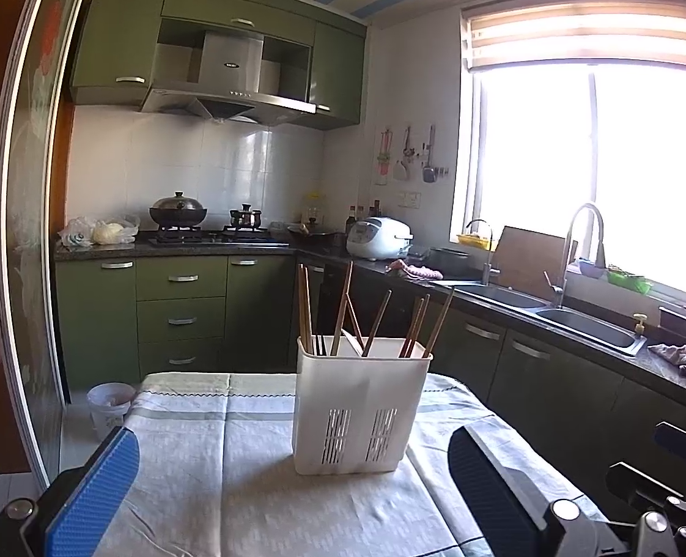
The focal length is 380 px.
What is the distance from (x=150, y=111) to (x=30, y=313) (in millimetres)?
1494

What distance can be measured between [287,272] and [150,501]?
5.792ft

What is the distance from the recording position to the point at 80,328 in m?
1.444

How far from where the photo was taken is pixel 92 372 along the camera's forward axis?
1511mm

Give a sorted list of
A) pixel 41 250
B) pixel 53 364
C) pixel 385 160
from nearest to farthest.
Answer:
1. pixel 41 250
2. pixel 53 364
3. pixel 385 160

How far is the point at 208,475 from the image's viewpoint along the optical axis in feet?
1.182

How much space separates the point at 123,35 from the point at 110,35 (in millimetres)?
72

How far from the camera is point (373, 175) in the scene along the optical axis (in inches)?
92.28

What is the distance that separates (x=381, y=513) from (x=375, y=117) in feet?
7.732

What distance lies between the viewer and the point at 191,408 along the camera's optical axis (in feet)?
1.623

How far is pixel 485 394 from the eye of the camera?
1105 millimetres

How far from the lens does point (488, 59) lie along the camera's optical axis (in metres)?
1.696

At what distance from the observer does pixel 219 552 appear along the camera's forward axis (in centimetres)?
25.9

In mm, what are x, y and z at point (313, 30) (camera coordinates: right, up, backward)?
(-122, 1570, -1999)

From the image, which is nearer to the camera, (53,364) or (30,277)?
(30,277)

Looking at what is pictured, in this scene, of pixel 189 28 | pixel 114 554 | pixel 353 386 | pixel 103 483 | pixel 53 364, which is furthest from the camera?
pixel 189 28

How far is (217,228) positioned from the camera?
226.0cm

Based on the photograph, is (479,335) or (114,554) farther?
(479,335)

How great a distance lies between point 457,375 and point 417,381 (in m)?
0.891

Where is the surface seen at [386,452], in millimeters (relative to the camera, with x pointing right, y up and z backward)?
(56, -203, -411)

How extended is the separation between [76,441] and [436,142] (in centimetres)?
231.2

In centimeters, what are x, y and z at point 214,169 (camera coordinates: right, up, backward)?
(-78.1, 70.3, -220.9)

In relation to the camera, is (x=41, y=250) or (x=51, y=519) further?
(x=41, y=250)
